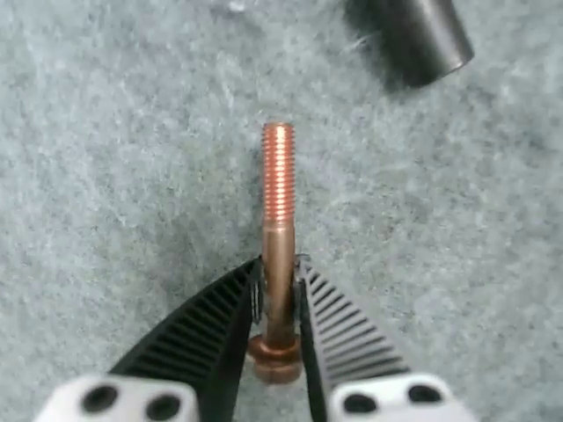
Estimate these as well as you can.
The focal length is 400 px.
**Question:** Can you tell me whether point <119, 160> or the copper bolt at <277, 176> is closer to the camera? Use a full sentence.
**Answer:** Between point <119, 160> and the copper bolt at <277, 176>, the one closer to the camera is the copper bolt at <277, 176>.

**Question:** how far away is point <420, 290> from the camera in this shot
Use a full sentence.
**Answer:** Seen from the camera, point <420, 290> lies at a depth of 146 mm.

**Question:** Give an estimate of the distance between point <371, 90> and the copper bolt at <277, 176>. Use a full sentence.
**Answer:** The direct distance between point <371, 90> and the copper bolt at <277, 176> works out to 41 mm.

**Question:** Depth to point <175, 332>, please. Use a full sentence.
**Answer:** The distance from the camera to point <175, 332> is 95 mm.

**Question:** Depth to point <222, 358>, please. Use a full sentence.
**Answer:** The depth of point <222, 358> is 89 mm.

**Question:** What's the z-distance of point <450, 14> from the camera? Use a full sentence.
**Answer:** The camera sees point <450, 14> at a depth of 112 mm.

**Question:** Of point <371, 90> and point <430, 342>, which lies nearer to the camera? Use a full sentence.
**Answer:** Of point <371, 90> and point <430, 342>, the camera is closer to point <371, 90>.

